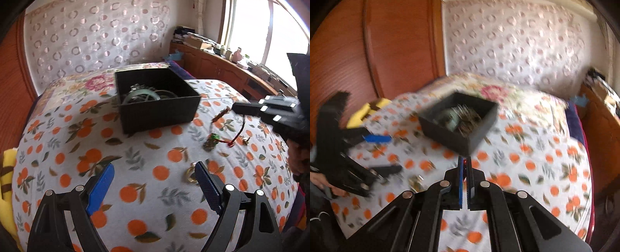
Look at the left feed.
i need the depth for the bedspread at (135, 154)
[cm] Answer in a sentence.
I'd estimate 16.2 centimetres.
If you stretched a string from the bedspread at (135, 154) straight to the wooden cabinet at (223, 65), how long would it be (cm)? Tell me briefly.
~147.6 centimetres
Does the wooden cabinet at (223, 65) appear deeper in the image than the spot at (189, 94)? Yes or no?
Yes
How much further from the lens than the spot at (74, 169) is the spot at (196, 106) (cm)? Tell me briefly.
Something like 5.0 centimetres.
